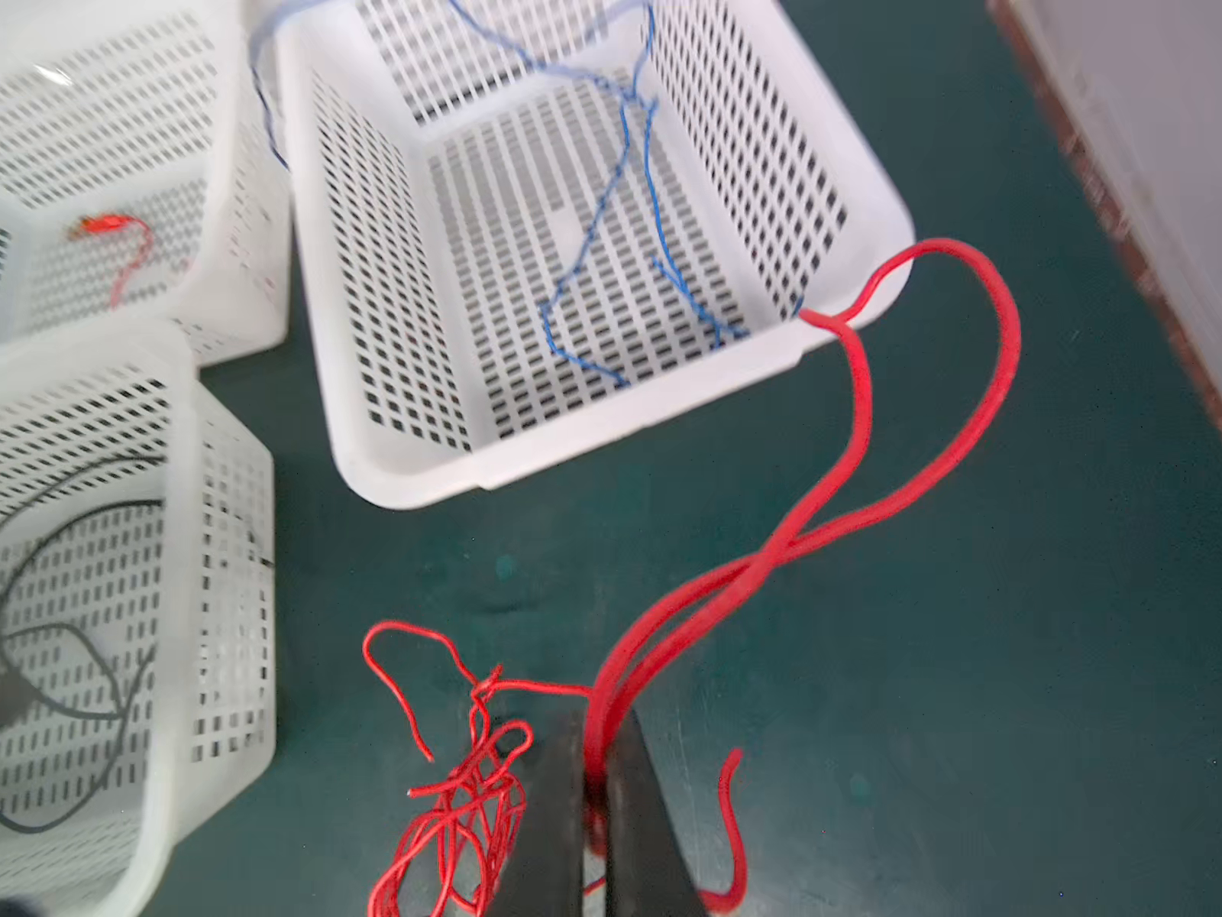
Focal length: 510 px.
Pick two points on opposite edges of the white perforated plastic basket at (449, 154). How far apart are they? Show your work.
Real size ≈ 28.0 cm
Edge pixels: (302, 265), (883, 172)
Size in pixels = √((883 - 302)² + (265 - 172)²) = 588 px
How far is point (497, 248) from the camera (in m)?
0.372
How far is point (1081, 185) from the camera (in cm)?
31.0
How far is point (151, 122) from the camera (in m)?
0.427
